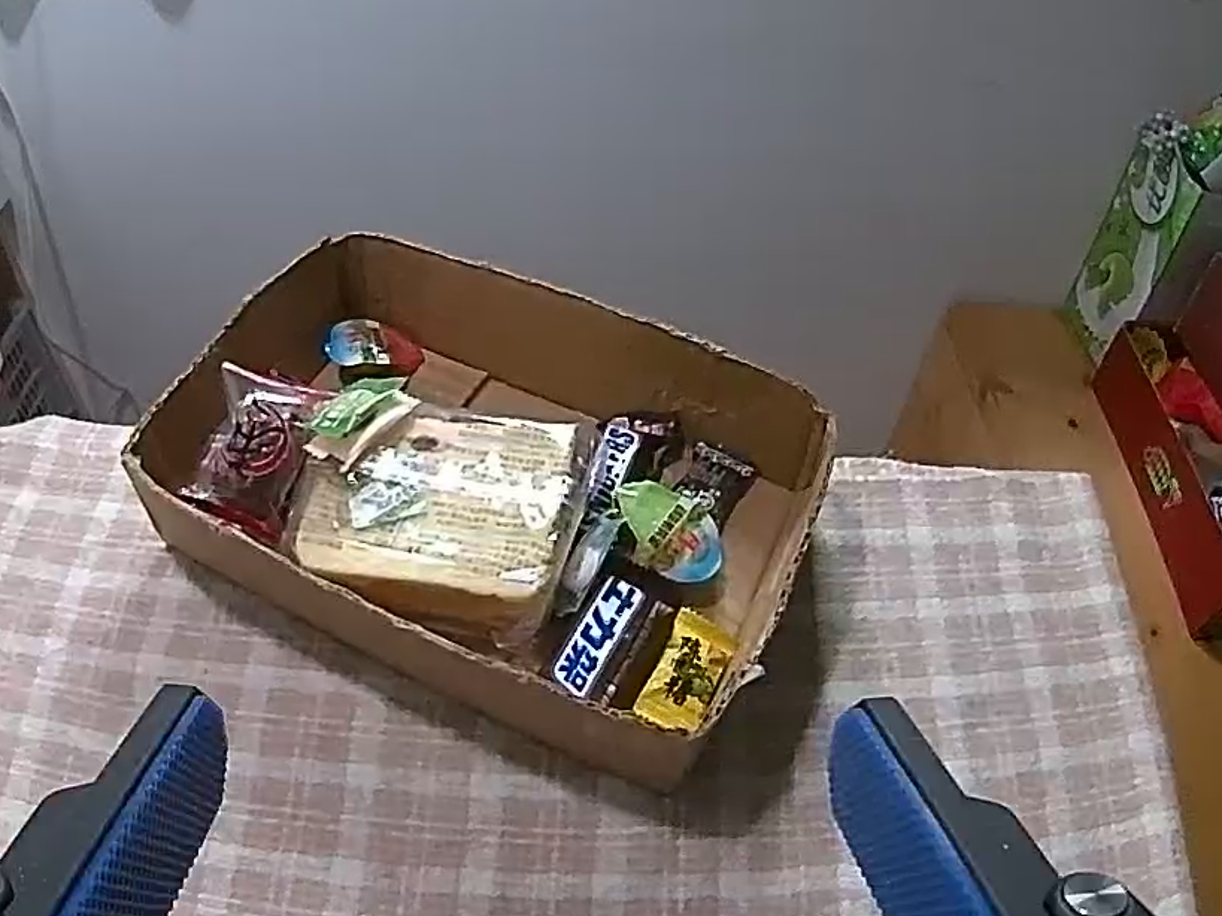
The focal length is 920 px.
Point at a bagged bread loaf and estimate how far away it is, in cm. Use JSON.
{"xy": [442, 516], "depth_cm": 35.4}
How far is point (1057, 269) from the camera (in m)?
0.83
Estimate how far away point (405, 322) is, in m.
0.46
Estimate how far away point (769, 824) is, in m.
0.32
